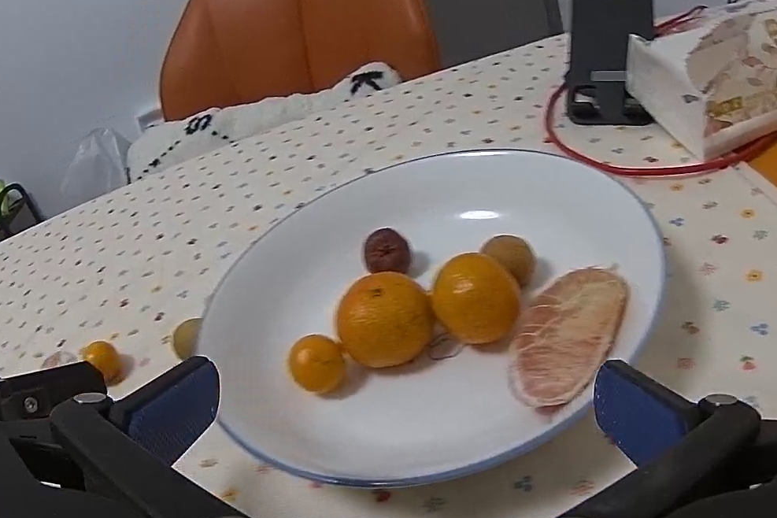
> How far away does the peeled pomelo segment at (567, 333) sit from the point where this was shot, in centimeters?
21 centimeters.
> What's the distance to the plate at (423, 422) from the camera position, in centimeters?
22 centimeters.
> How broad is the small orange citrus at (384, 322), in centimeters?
4 centimeters.
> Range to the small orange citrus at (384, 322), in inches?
9 inches.
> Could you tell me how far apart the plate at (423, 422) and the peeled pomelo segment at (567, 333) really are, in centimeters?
7 centimeters.
